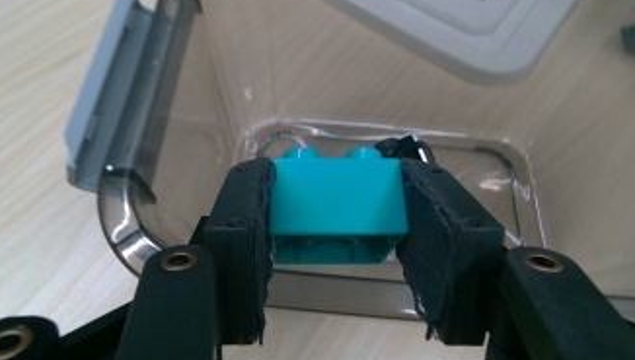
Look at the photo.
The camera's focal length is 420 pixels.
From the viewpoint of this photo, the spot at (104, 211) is 12.4 cm away.
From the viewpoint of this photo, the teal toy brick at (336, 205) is 10.4 cm away.
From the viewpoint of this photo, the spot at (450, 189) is 9.3 cm away.
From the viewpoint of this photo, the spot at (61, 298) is 23.3 cm away.
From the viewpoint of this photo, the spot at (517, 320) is 6.8 cm away.
